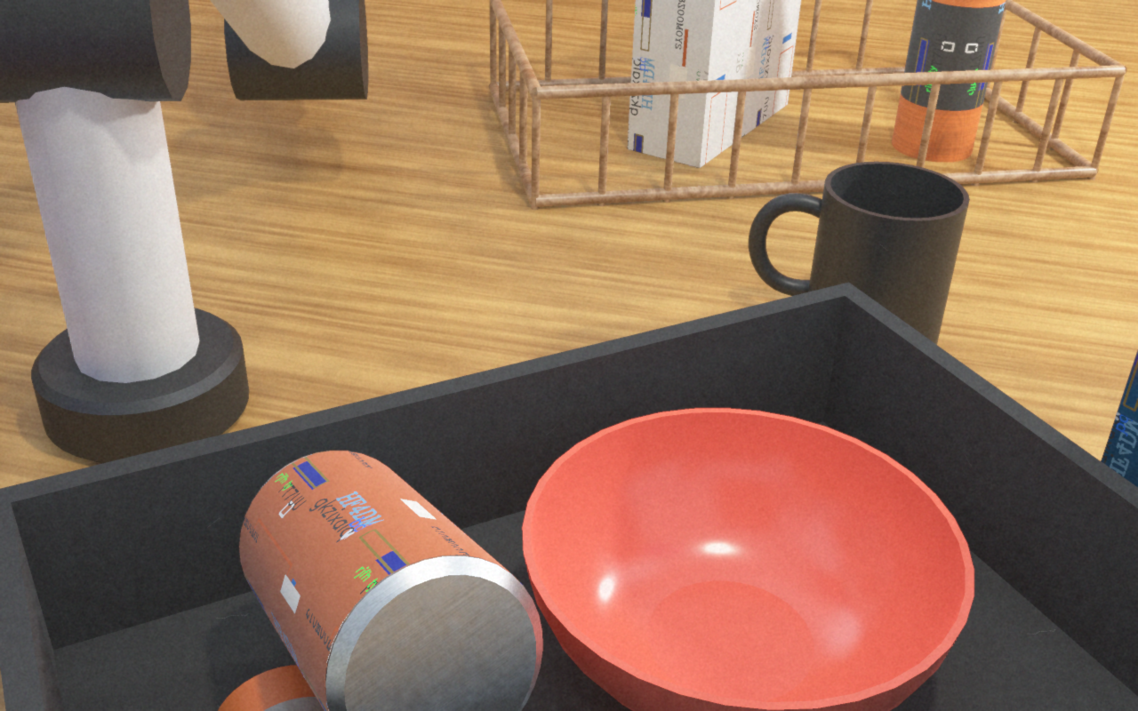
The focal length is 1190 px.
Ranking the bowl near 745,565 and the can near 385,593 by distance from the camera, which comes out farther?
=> The bowl
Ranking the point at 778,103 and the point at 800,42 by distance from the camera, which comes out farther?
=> The point at 800,42
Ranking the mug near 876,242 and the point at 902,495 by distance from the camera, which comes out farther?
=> The mug near 876,242
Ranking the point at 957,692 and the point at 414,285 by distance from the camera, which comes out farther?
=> The point at 414,285
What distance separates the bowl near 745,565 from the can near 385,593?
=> 0.209 m
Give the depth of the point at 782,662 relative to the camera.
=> 0.451 m
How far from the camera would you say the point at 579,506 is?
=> 0.478 m
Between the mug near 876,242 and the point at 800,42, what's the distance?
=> 0.571 m
